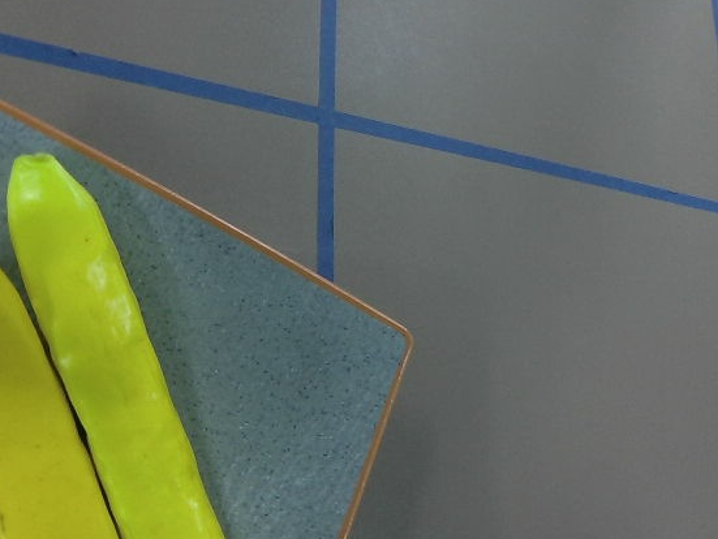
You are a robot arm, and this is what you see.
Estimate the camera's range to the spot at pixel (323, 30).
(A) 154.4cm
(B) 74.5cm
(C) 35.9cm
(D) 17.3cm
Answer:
C
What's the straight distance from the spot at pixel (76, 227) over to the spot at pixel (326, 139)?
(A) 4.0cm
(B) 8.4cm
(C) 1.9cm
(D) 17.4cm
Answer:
D
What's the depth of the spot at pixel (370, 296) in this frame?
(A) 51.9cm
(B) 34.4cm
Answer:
B
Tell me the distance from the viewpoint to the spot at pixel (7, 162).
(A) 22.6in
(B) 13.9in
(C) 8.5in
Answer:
C
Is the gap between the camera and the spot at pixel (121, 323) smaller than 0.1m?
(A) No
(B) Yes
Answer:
A
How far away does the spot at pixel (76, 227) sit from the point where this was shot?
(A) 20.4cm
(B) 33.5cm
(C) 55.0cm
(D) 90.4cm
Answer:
A
